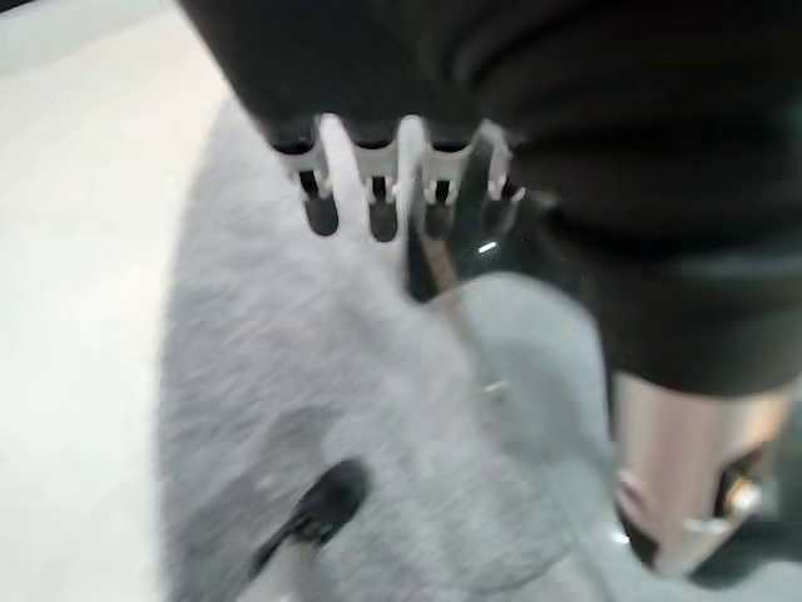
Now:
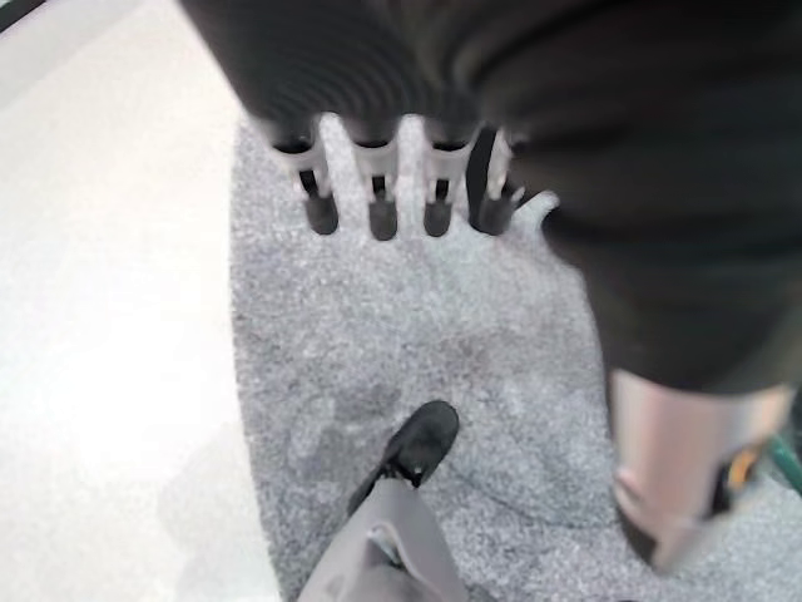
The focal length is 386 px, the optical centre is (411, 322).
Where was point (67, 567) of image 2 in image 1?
out of view
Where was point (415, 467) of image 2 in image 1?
[320, 528]
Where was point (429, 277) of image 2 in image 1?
[362, 340]
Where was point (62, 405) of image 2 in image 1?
out of view
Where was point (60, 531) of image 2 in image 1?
out of view
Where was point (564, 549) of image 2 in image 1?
out of view
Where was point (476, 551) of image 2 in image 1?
out of view
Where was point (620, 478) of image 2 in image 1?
on the gripper
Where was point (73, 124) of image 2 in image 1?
out of view
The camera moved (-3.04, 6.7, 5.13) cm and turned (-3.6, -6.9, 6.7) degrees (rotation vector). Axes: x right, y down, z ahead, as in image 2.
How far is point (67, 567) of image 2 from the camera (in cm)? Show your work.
In image 1: out of view, so can't triangulate
Depth ≈ 50.4 cm
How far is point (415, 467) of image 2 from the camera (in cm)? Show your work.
In image 1: (320, 528)
Lens distortion: small
Without the rotation = (320, 528) rotated by (3.6, 6.9, -6.7) degrees = (392, 501)
Disparity in y = 501 − 467 = 34 px
Pixels from centre = 501 − 322 = 179 px
Depth = (focal length × move down − pixels from centre × move ahead) ÷ disparity = (386 × 6.7 − 179 × 5.13) ÷ 34 = (2586.2 − 918.27) ÷ 34 = 1667.93 ÷ 34 = 49.1 cm
